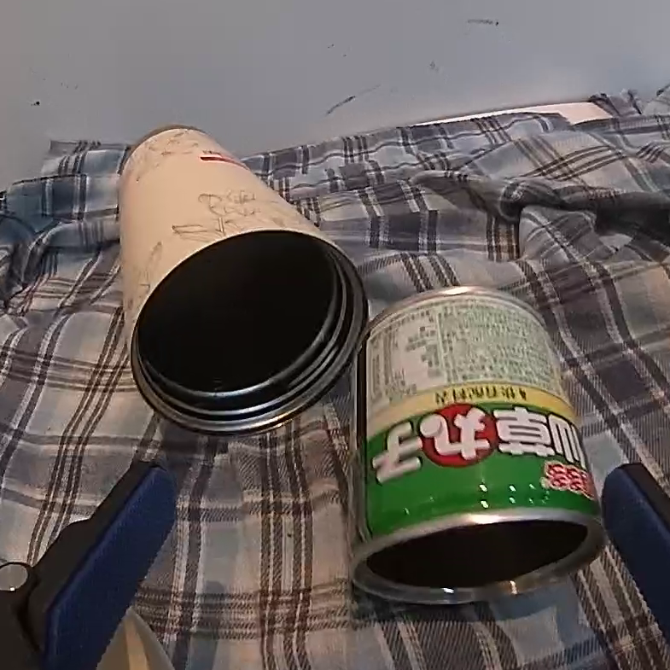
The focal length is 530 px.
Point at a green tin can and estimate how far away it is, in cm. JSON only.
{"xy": [472, 492], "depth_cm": 10.2}
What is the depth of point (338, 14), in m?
0.308
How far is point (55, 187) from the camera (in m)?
0.280
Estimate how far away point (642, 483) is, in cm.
9.5
